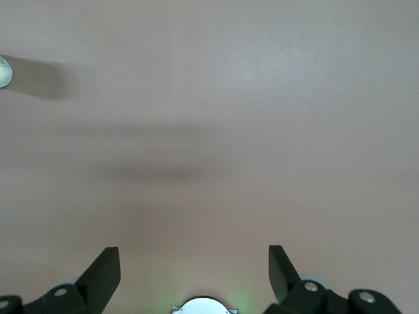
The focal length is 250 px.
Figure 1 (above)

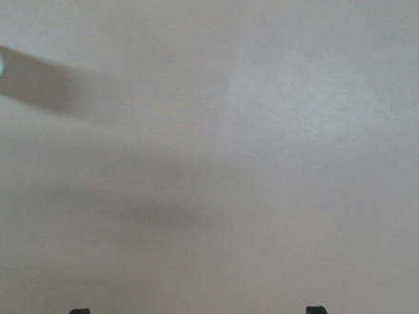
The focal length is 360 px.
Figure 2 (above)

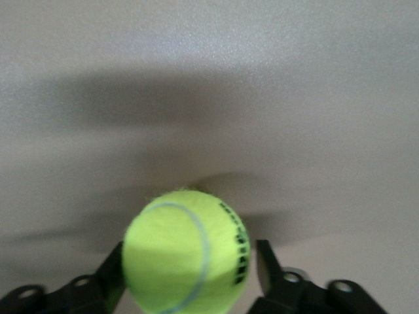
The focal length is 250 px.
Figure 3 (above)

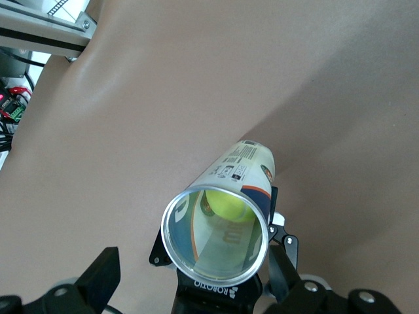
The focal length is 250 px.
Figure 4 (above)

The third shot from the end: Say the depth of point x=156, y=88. 58.3 cm
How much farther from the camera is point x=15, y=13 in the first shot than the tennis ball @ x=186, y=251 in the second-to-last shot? 42.7 cm
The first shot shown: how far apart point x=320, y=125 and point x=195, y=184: 32.1 cm
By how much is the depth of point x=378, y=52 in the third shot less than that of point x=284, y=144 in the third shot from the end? 43.7 cm
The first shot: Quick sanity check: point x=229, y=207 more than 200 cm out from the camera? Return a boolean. False
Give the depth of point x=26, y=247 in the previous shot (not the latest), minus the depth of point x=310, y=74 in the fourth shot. -14.9 cm
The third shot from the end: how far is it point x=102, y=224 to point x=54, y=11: 34.6 cm
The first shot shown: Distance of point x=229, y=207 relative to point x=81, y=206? 38.0 cm
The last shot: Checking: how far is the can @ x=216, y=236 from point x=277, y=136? 19.0 cm
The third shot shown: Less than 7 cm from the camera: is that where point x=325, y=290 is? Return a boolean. False
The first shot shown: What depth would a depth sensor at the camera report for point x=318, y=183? 60.2 cm
